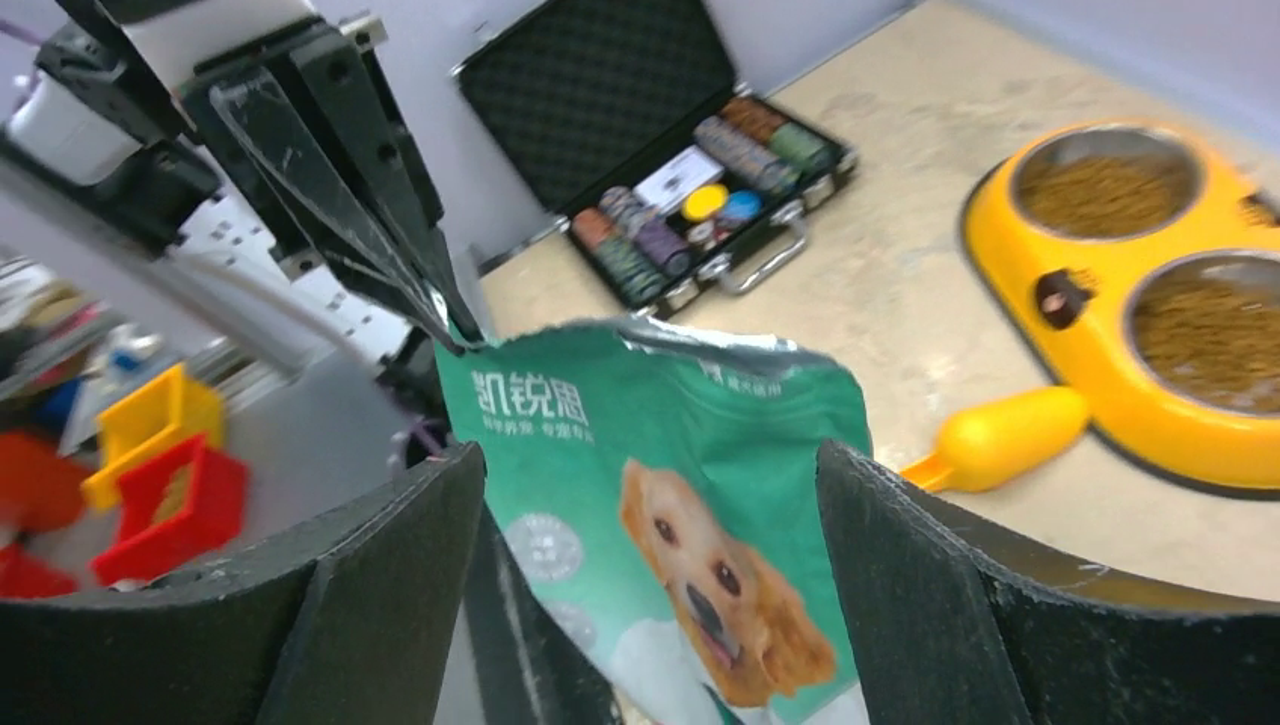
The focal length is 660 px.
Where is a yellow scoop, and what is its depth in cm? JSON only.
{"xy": [1001, 437], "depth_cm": 47.7}
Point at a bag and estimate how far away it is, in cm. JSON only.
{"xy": [580, 399], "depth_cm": 26.5}
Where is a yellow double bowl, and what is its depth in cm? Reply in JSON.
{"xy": [1069, 283], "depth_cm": 51.1}
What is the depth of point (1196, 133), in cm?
59.2
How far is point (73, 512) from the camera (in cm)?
224.6
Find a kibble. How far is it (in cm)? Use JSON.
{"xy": [1104, 197], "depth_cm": 56.7}
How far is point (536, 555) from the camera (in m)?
0.34
